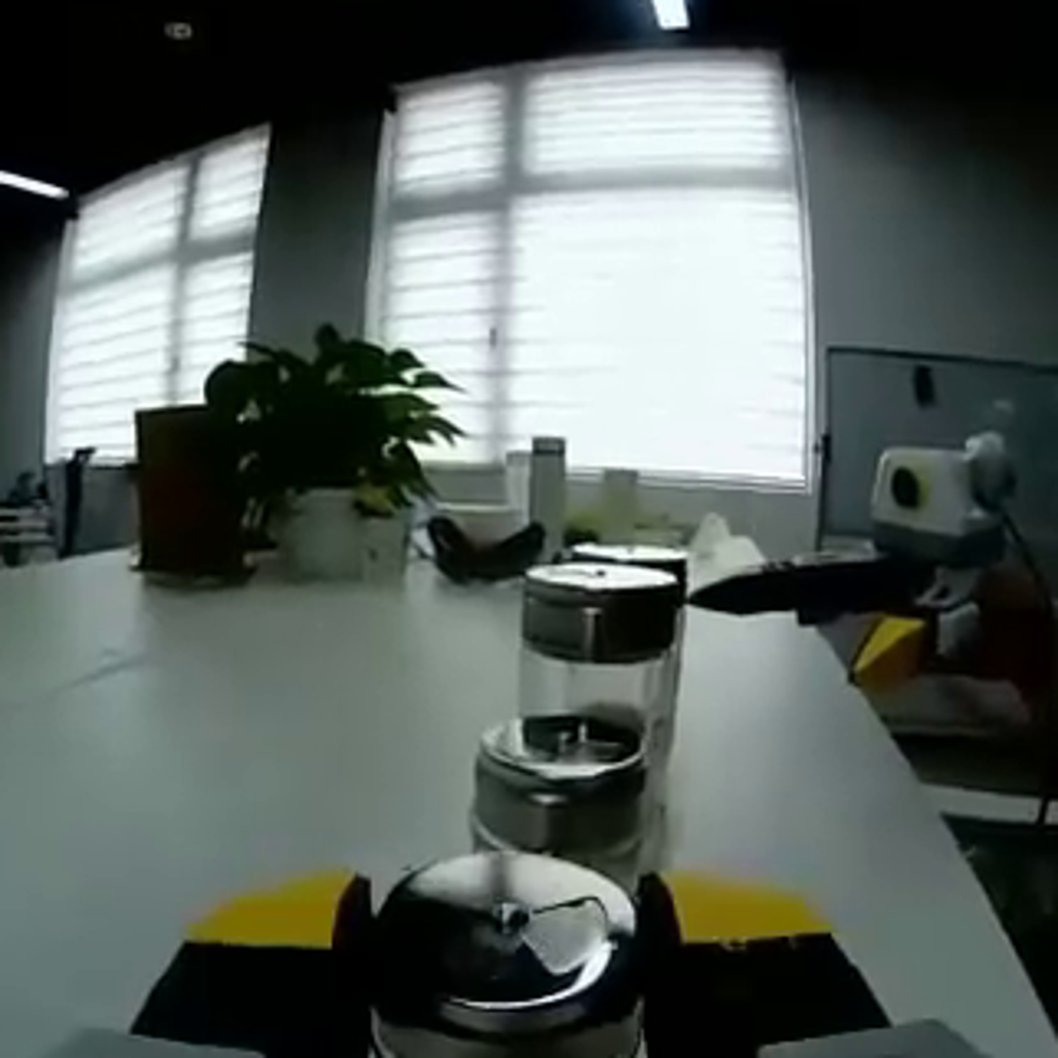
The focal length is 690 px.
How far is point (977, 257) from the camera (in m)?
1.82
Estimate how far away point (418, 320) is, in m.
2.62
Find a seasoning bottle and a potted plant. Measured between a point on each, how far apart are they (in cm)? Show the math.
Seasoning bottle: at (560, 777), depth ≈ 15.8 cm
Potted plant: at (333, 425), depth ≈ 93.2 cm
Gap in the image plane ≈ 36.5 cm
Depth gap = 93.2 − 15.8 = 77.4 cm
Distance = √(gap in the image plane² + depth gap²) = √(36.5² + 77.4²) = 85.6 cm
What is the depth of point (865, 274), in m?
1.99
